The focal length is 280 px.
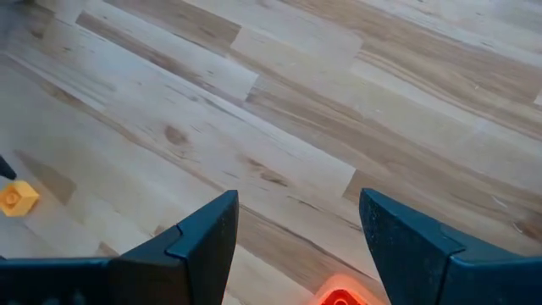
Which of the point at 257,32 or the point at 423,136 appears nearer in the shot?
the point at 423,136

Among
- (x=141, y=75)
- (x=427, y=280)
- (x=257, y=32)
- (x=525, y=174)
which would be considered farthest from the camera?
(x=141, y=75)

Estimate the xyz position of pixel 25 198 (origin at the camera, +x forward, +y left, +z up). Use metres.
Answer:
(0.333, 0.306, -0.055)

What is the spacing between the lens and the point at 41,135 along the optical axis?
362 millimetres

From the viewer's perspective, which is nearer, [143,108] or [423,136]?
[423,136]

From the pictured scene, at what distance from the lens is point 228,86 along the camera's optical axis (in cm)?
31.8

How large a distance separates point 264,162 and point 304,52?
13.0 cm

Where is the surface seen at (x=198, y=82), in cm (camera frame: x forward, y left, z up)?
(32.5, 9.1, 8.4)

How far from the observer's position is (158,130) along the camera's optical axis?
1.080 feet

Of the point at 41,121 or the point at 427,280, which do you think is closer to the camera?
the point at 427,280

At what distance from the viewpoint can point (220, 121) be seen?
0.32 meters

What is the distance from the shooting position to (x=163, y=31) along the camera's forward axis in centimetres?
34.3

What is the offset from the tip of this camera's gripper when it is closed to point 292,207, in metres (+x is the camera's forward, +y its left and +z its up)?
(0.180, -0.007, -0.039)

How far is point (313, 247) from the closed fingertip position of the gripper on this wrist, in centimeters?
19.0

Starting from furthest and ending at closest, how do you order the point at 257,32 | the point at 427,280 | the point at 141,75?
the point at 141,75 > the point at 257,32 > the point at 427,280

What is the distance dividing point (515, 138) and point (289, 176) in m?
0.22

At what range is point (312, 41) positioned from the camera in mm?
304

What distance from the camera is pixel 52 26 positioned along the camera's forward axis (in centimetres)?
38.1

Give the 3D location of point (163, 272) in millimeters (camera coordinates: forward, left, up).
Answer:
(49, 20, -21)

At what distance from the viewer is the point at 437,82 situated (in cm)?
27.5

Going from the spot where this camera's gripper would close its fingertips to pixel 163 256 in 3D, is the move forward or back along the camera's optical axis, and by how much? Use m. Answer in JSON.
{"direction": "back", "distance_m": 0.051}

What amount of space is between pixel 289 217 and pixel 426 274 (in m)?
0.23

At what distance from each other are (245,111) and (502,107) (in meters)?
0.26

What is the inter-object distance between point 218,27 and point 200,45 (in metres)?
0.03

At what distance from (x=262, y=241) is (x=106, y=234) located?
0.19 meters

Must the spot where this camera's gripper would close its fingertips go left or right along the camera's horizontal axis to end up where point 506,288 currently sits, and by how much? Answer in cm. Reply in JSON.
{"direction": "right", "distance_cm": 2.9}

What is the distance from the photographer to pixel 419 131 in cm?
27.3
